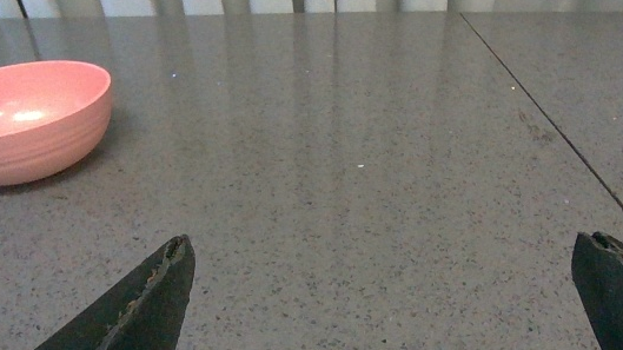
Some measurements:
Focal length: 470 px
the bowl at (28, 133) horizontal side vs hand: left
the bowl at (28, 133) axial distance ahead of gripper: 16.5 cm
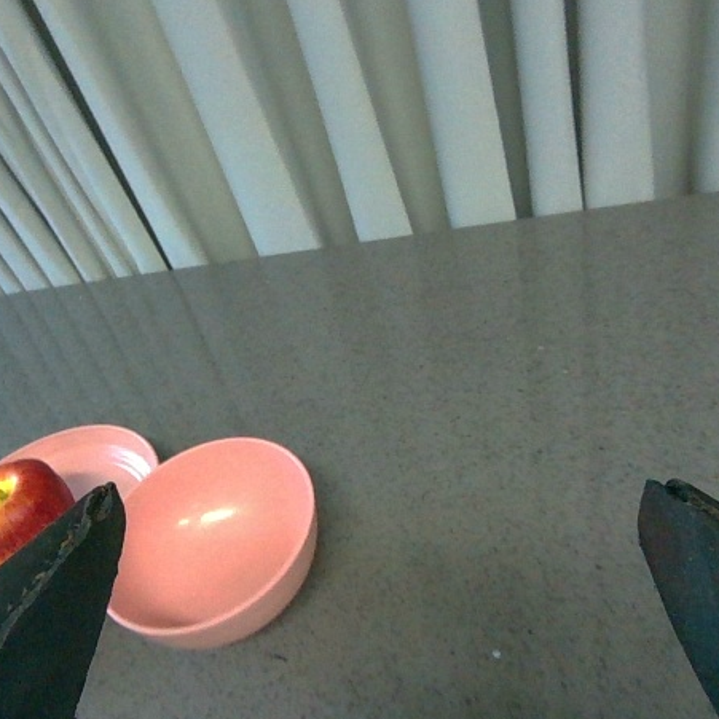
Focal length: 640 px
the bowl at (219, 547) horizontal side vs hand: left
the apple at (16, 498) axial distance ahead of gripper: 23.3 cm
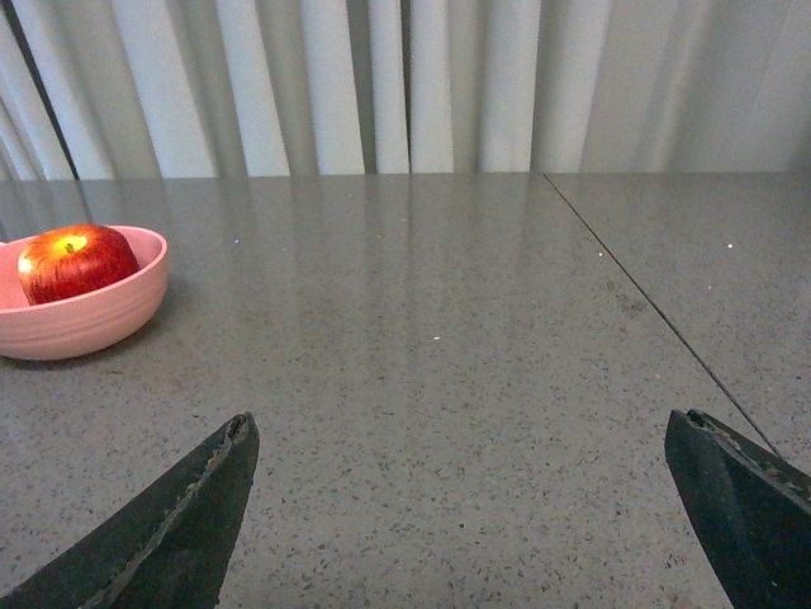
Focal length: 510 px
the apple at (69, 260) horizontal side vs hand: left
the bowl at (74, 326) axial distance ahead of gripper: 16.4 cm
